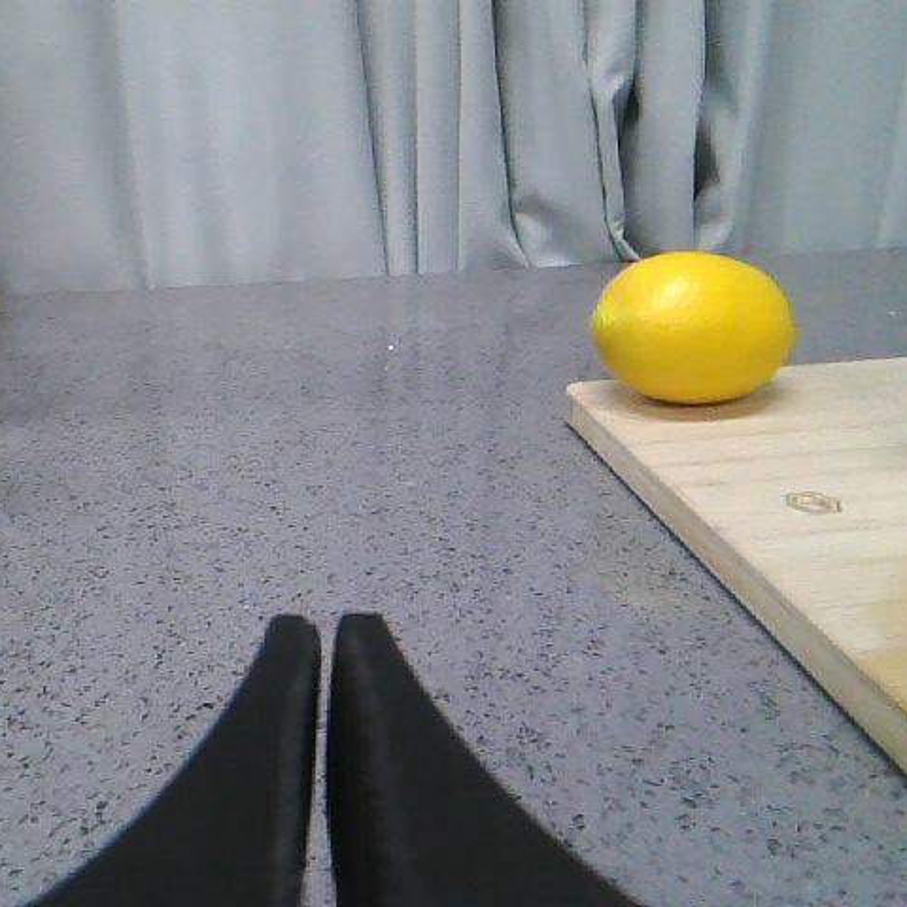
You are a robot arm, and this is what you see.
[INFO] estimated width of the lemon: 8.2 cm
